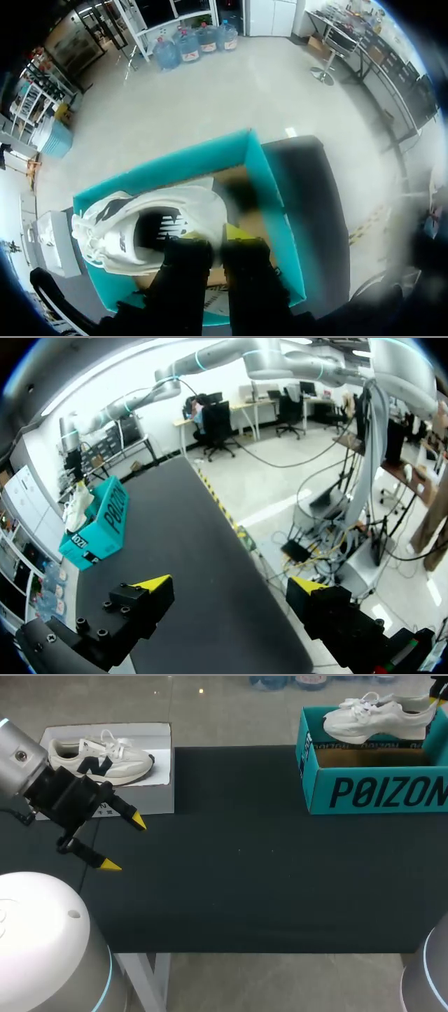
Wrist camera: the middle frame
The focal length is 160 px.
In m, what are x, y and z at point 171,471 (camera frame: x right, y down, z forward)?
(-0.302, -0.198, 0.885)

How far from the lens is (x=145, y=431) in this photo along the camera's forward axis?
8.673 feet

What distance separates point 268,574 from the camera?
0.996 metres

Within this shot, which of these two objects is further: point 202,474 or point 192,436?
point 192,436

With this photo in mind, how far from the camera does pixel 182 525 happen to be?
1.759 ft

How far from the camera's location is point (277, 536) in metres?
1.168

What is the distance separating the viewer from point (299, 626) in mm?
698

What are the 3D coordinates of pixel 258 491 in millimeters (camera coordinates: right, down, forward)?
(395, -163, 1811)

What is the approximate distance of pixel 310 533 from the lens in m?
1.019

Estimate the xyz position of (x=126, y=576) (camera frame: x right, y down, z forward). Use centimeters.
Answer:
(-31.4, 22.0, 41.4)

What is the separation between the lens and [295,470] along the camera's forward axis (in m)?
2.011

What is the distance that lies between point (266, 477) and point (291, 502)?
55.3 centimetres

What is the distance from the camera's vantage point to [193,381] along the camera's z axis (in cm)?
242.3

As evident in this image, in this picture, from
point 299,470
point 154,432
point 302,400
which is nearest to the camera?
point 299,470

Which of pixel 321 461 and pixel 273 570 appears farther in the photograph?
pixel 321 461

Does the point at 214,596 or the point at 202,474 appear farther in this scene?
the point at 202,474

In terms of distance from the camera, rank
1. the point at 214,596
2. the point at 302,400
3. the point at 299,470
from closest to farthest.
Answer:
the point at 214,596, the point at 299,470, the point at 302,400

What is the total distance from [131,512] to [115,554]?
236mm

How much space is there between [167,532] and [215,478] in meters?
1.749

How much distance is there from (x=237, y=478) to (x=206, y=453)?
112.4 cm

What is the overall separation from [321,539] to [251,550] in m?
0.543

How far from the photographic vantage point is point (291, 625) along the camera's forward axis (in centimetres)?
24.1

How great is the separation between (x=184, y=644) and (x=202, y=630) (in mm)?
57
